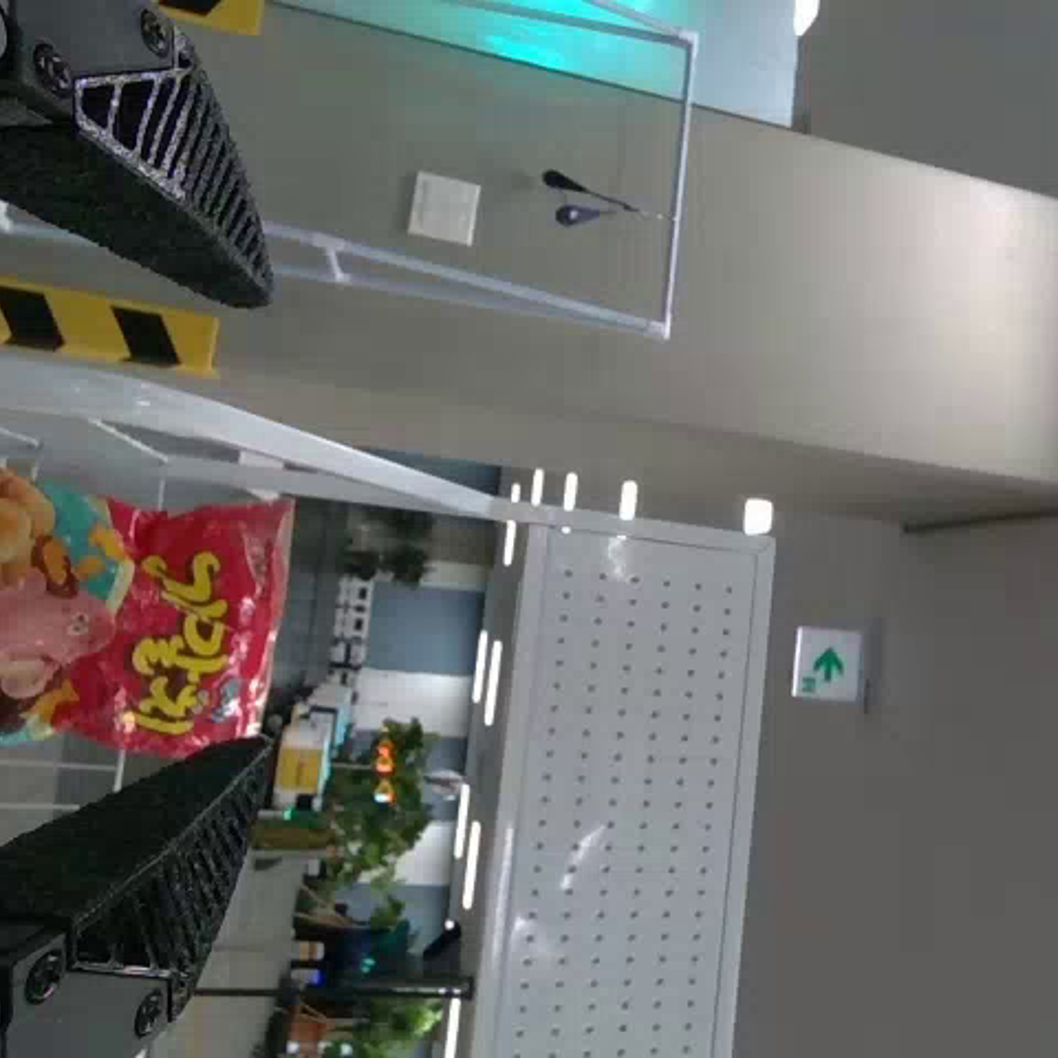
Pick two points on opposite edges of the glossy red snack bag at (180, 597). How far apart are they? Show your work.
Actual size ≈ 14.7 cm
Edges: (152, 752), (196, 509)
Size in pixels = √((196 − 152)² + (752 − 509)²) = 247 px
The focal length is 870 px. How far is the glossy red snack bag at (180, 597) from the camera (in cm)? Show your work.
Distance = focal length × actual size ÷ size in pixels = 870 × 14.7 ÷ 247 = 51.8 cm
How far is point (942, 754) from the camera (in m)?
2.380
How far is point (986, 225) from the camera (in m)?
1.917
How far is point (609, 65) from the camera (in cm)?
174.1
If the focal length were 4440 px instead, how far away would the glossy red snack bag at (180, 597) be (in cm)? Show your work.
Distance = focal length × actual size ÷ size in pixels = 4440 × 14.7 ÷ 247 = 264.2 cm
